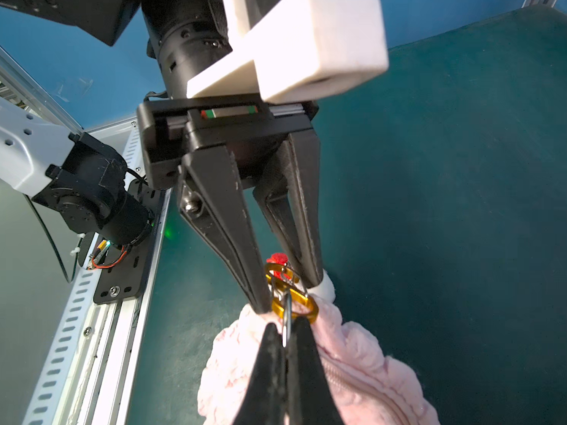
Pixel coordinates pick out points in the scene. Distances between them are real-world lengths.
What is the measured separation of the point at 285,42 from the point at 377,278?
269mm

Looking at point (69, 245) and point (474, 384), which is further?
point (69, 245)

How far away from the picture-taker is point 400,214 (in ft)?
1.059

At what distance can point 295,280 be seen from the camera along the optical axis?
14.2cm

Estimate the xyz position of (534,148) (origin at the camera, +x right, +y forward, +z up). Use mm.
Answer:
(313, 328, 76)

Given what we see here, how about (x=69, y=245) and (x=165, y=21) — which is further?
(x=69, y=245)

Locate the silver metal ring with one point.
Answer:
(287, 313)

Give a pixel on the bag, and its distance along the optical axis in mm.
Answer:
(354,373), 143 mm

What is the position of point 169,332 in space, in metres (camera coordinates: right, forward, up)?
(-0.138, 0.311, -0.133)

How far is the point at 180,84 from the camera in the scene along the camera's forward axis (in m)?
0.137

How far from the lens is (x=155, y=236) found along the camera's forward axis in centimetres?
39.2

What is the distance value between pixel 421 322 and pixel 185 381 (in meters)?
0.249

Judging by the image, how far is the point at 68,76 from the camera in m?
0.530

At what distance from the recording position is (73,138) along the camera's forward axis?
0.879 feet

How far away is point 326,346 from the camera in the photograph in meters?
0.146

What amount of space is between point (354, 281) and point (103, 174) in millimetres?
315

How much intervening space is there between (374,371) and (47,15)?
248 mm

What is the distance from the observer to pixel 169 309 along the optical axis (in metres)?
0.326

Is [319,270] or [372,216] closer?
[319,270]
